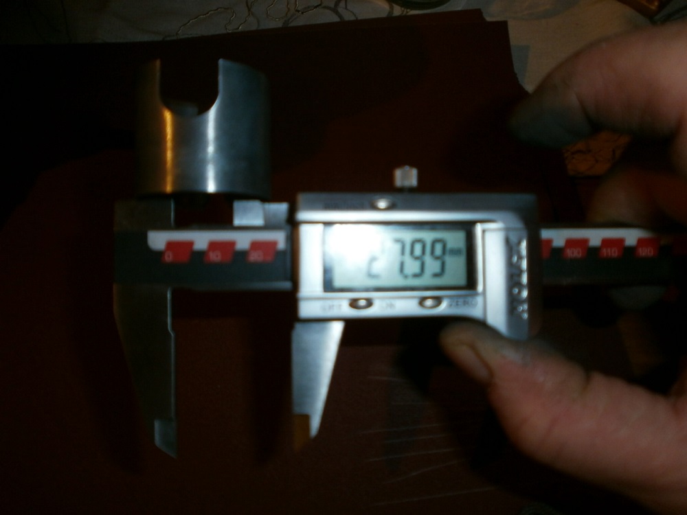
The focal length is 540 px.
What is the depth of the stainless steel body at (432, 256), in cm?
13.3
